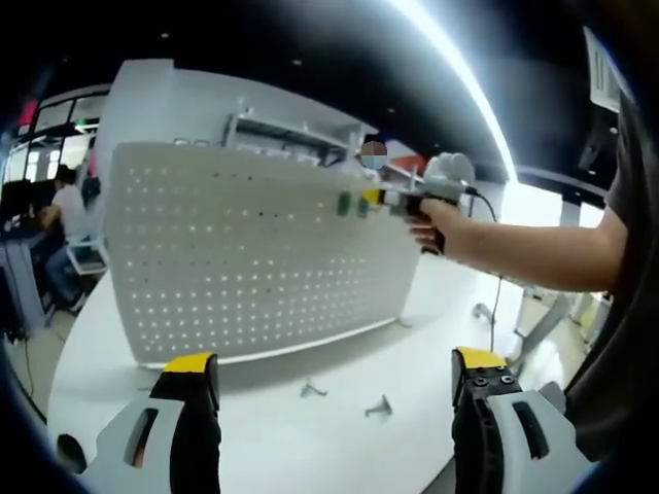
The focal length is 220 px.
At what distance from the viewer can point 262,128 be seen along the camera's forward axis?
2077 mm

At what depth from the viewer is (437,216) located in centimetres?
27.9

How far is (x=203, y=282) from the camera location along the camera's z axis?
291mm

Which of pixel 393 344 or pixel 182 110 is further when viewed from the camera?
pixel 182 110

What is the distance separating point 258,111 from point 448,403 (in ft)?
10.278

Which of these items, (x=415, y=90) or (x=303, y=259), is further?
(x=415, y=90)

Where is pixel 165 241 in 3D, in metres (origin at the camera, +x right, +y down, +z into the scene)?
(-0.233, -0.014, 0.240)

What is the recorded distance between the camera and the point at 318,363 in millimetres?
409

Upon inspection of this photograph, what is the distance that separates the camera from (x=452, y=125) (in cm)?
278.6

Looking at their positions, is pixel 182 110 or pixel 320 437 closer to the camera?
pixel 320 437

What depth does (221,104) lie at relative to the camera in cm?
199.3

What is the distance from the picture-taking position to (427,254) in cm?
195.8

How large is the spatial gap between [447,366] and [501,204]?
5.048 metres

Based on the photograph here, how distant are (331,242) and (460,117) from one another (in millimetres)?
3611

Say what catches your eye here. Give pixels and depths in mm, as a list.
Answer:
- upright pegboard (257,256): 334 mm
- white table (432,340): 546 mm

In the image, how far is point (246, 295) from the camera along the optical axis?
0.340 meters

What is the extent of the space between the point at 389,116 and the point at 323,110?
3.532 ft

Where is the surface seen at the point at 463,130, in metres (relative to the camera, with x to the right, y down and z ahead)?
(2.251, -2.078, 2.821)
